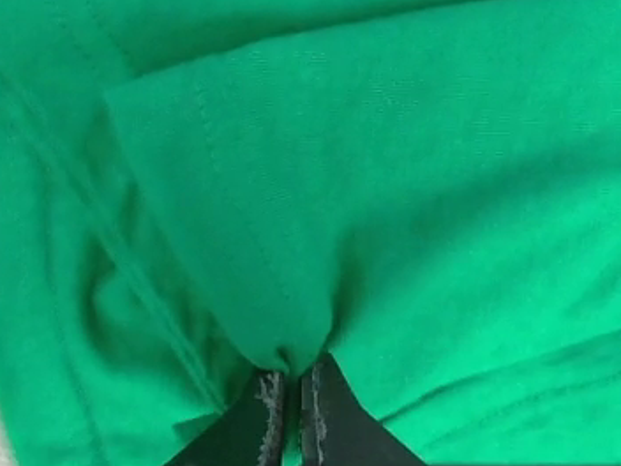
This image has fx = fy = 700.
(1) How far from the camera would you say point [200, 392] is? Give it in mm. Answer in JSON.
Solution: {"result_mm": 161}
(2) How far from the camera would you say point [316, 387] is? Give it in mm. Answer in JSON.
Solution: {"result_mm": 117}
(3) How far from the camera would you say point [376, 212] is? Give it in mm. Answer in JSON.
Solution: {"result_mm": 153}
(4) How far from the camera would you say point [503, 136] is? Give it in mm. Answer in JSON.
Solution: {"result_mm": 151}
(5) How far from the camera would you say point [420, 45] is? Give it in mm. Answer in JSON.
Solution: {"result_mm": 142}
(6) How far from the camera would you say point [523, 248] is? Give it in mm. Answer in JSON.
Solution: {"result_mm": 154}
